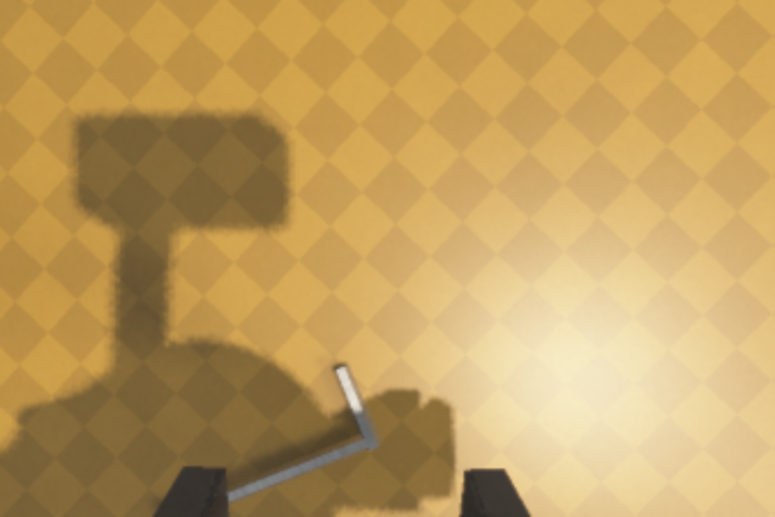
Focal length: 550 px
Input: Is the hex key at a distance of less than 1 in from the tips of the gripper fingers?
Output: No
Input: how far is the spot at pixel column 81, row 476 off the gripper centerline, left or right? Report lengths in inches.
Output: 3.1 left
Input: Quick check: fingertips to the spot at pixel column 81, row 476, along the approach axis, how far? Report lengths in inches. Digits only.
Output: 1.9
